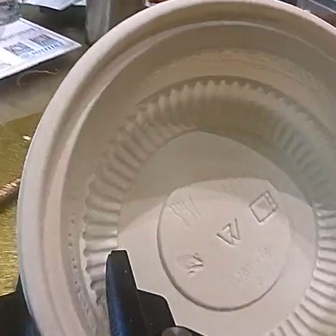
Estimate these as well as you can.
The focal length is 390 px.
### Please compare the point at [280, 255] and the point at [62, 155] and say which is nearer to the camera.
The point at [62, 155]

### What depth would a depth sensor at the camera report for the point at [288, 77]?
5.8 in

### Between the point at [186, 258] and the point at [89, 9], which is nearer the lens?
The point at [186, 258]

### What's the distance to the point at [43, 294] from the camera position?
3.2 in

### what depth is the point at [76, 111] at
4.0 in

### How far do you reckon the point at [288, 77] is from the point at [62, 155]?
3.8 in

